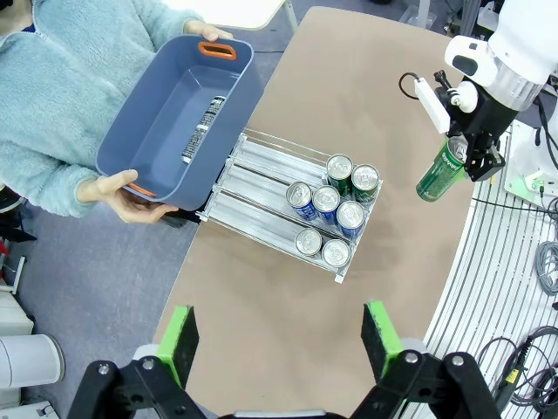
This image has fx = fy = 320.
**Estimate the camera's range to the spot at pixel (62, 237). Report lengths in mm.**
2021

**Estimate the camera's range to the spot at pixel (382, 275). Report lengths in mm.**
653

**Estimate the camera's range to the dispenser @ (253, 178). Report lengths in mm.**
765

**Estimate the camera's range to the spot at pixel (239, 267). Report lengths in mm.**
730

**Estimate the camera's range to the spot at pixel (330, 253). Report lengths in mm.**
563

